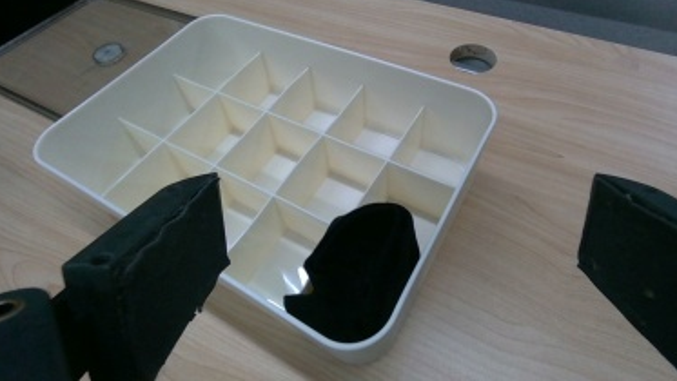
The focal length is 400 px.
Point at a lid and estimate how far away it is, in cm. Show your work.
Pixel: (82, 46)
Opposite edges: (8, 95), (156, 7)
Apparent span = √((156 − 8)² + (95 − 7)²) = 172 px
Real span ≈ 20.3 cm
Depth = focal length × real span / apparent span = 400 × 20.3 / 172 = 47.2 cm
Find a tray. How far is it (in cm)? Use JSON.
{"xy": [478, 109], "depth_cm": 29.1}
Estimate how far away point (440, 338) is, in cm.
25.6
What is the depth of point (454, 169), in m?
0.336
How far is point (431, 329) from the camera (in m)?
0.259
